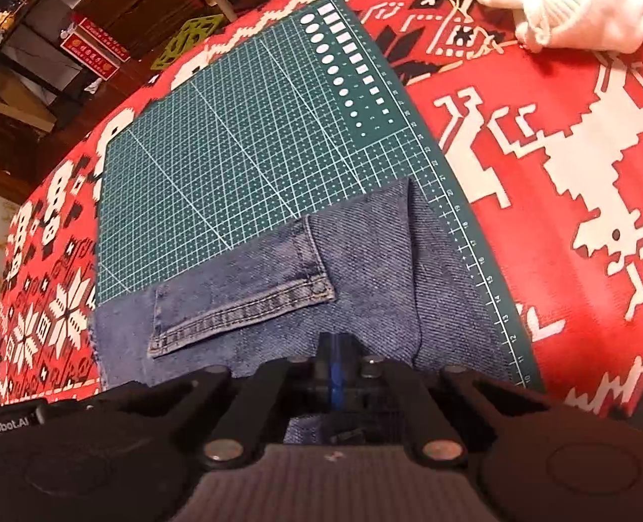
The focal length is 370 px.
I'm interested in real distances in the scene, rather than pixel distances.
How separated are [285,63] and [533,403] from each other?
0.289 metres

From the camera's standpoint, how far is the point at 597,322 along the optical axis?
13.5 cm

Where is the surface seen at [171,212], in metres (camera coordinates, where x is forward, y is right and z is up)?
(0.275, -0.118, 0.037)

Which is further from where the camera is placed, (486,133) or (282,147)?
(282,147)

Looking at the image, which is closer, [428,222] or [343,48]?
[428,222]

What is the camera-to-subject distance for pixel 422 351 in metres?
0.152

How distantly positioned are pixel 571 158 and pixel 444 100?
84mm

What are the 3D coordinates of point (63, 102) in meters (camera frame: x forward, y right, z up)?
(1.809, -1.663, 0.995)

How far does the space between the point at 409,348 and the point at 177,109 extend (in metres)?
0.304

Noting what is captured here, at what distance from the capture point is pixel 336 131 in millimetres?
227

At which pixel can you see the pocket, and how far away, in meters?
(248,293), 0.181 meters

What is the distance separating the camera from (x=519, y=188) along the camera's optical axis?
0.169 m

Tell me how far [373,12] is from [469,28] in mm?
85

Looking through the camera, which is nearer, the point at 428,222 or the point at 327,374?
the point at 327,374

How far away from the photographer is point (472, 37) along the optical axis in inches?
7.99

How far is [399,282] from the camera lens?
0.509ft

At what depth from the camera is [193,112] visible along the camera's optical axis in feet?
0.997

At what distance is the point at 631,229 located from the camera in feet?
0.447
